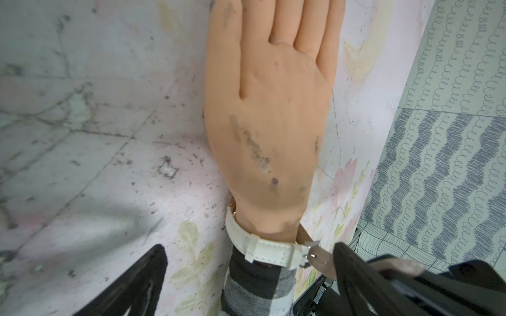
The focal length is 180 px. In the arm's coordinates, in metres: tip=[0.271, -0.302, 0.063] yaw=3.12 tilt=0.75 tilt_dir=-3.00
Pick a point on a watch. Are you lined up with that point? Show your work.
Watch: at (269, 253)
Spot straight below the gripper: (206, 212)
Error right in the image ≈ 0.020 m
Error up in the image ≈ -0.019 m
Image right, in the arm's axes = (cos(yaw), sin(yaw)) = (cos(3.12), sin(3.12)) = (-1.000, 0.022)
Image up, in the arm's axes = (-sin(yaw), cos(yaw)) = (-0.022, -1.000)
Move = error right * image right + error up * image up = 0.020 * (-1.000, 0.022) + (-0.019) * (-0.022, -1.000) = (-0.020, 0.019) m
Target = tip + move = (0.271, -0.302) + (-0.020, 0.019) = (0.251, -0.283) m
Distance to move = sqrt((-0.020)^2 + 0.019^2) = 0.028 m
Lined up (within 0.02 m)? 0.028 >= 0.02, so no
